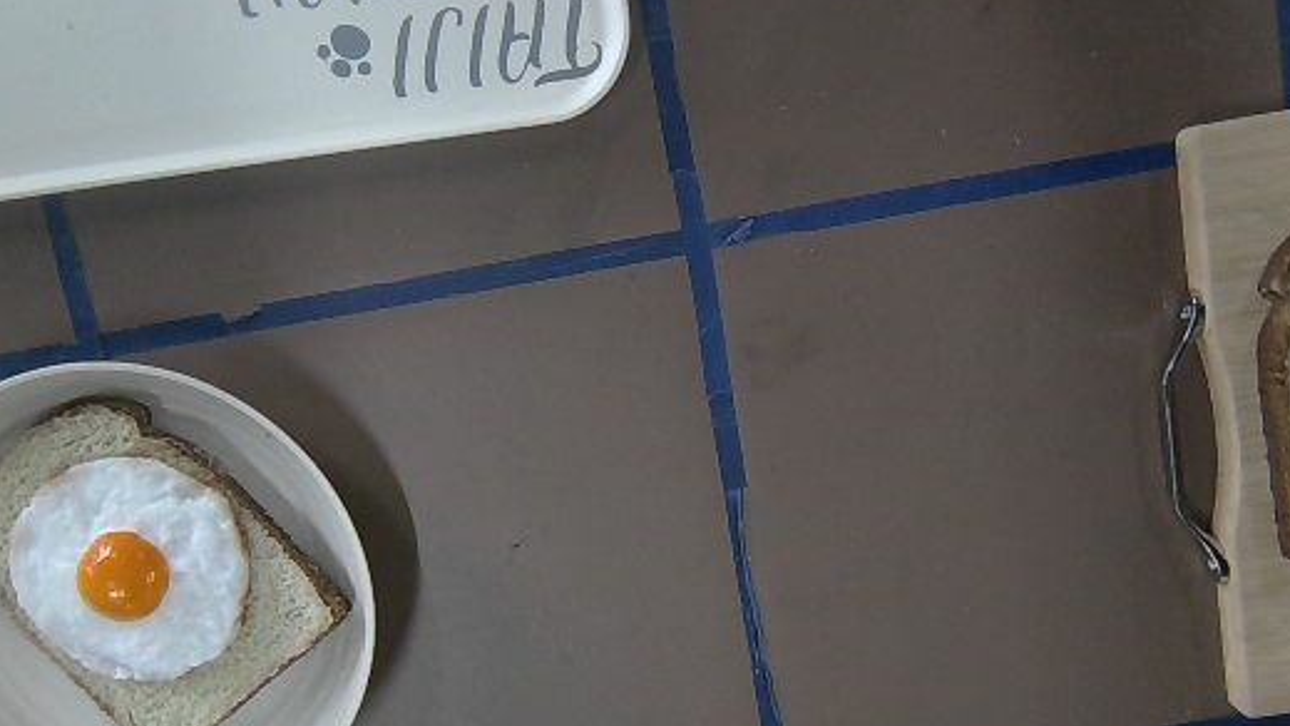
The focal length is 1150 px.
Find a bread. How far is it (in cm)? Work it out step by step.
Pixel: (292, 602)
Edges: (24, 436), (254, 690)
Span in the image = √((254 − 24)² + (690 − 436)²) = 343 px
True span ≈ 13.4 cm
Distance = focal length × true span / span in the image = 1150 × 13.4 / 343 = 44.9 cm
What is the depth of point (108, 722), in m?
0.483
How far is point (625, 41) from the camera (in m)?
0.429
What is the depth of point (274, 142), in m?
0.442
